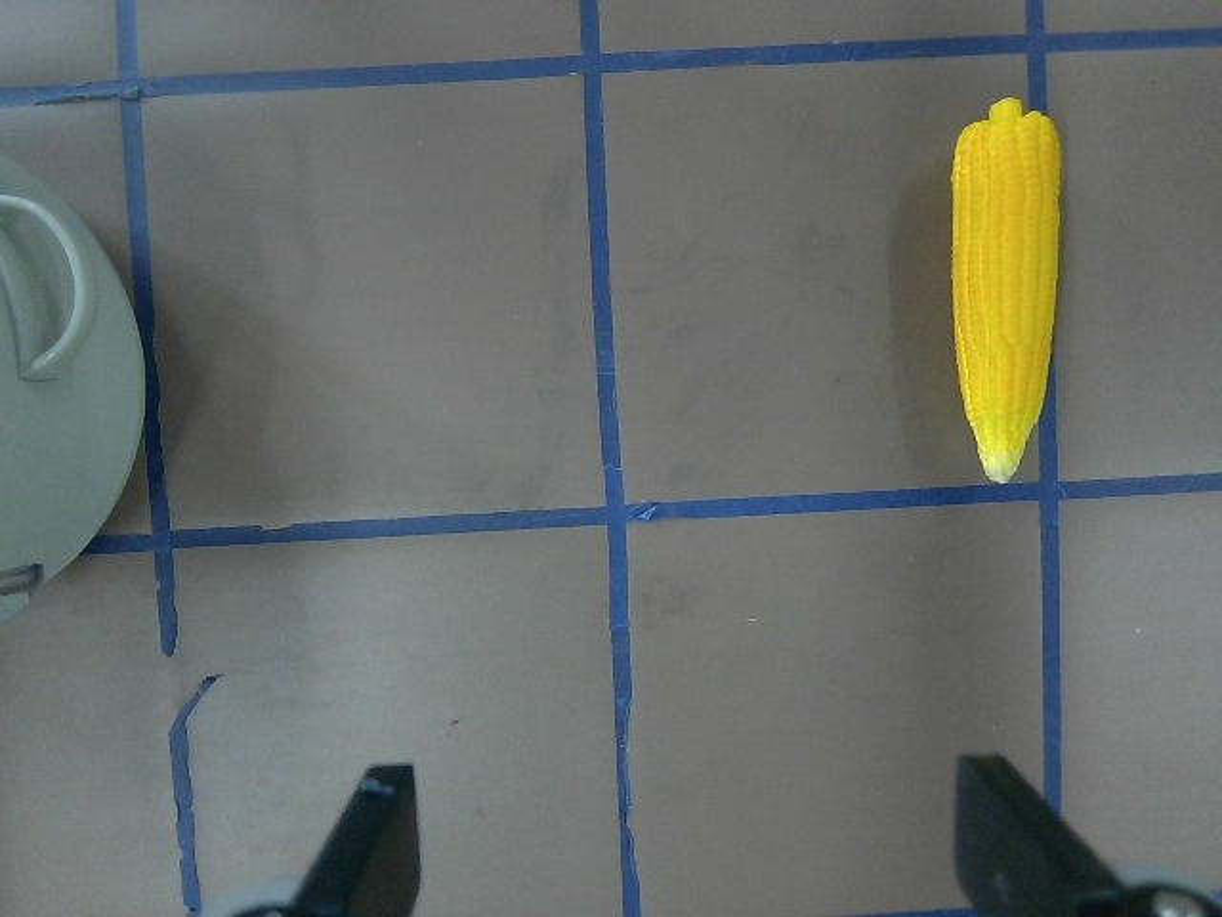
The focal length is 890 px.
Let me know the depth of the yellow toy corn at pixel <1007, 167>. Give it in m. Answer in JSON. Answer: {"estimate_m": 0.422}
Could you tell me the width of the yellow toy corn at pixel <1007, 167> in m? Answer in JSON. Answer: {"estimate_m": 0.047}
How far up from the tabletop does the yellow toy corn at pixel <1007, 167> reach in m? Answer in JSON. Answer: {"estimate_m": 0.046}
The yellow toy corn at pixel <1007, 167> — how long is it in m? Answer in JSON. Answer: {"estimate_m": 0.187}
